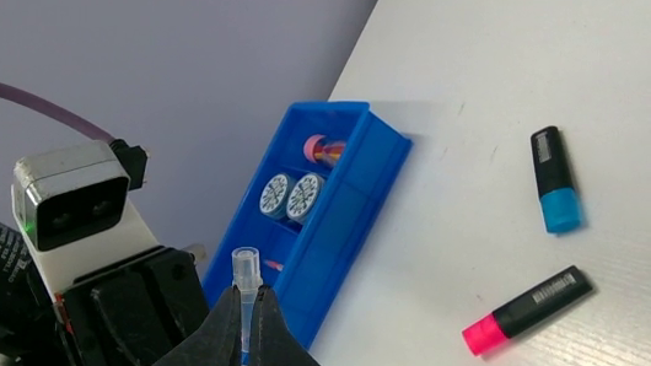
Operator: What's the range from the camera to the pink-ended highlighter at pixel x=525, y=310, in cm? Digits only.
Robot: 38.0
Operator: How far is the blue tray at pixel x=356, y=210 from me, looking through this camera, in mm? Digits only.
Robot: 578
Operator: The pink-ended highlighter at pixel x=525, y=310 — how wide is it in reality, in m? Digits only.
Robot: 0.027
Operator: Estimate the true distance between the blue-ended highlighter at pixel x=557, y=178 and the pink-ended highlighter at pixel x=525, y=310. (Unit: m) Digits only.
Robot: 0.116
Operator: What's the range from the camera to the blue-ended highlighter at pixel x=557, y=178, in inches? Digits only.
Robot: 15.8
